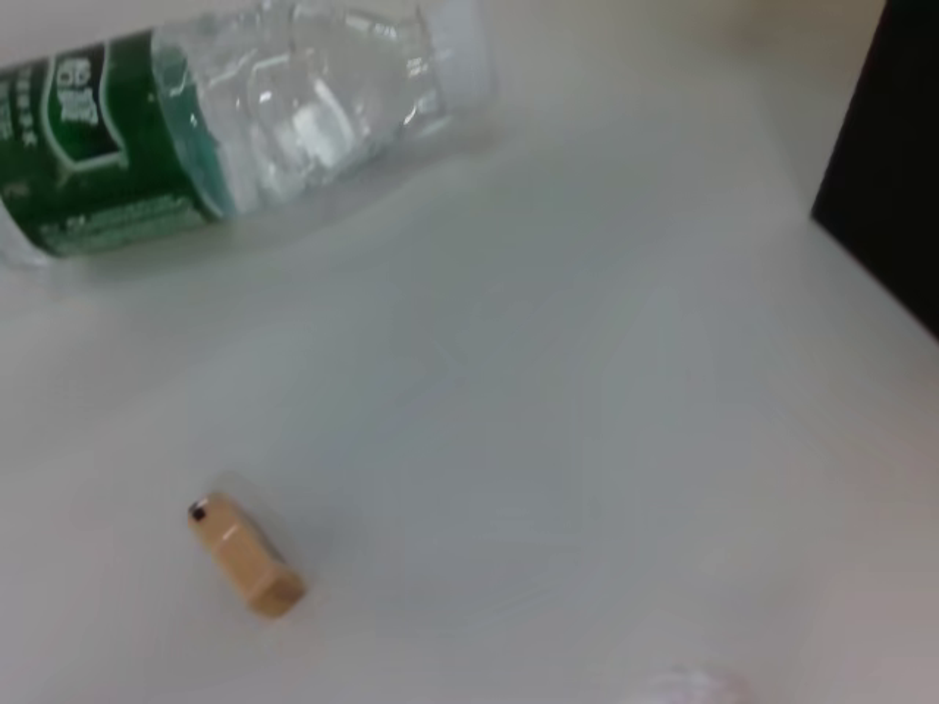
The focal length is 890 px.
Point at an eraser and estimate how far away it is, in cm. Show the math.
Position in the image: (247, 555)
Edge pixels: (199, 500), (289, 610)
Size in the image = sqrt((289 - 199)^2 + (610 - 500)^2) = 142 px
Physical size: about 3.8 cm
Distance from the camera = focal length * physical size / size in the image = 890 * 3.8 / 142 = 23.8 cm
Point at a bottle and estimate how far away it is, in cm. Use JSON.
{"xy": [236, 110], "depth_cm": 26.2}
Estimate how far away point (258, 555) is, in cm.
22.9
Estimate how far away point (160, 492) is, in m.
0.261
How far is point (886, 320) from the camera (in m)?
0.256
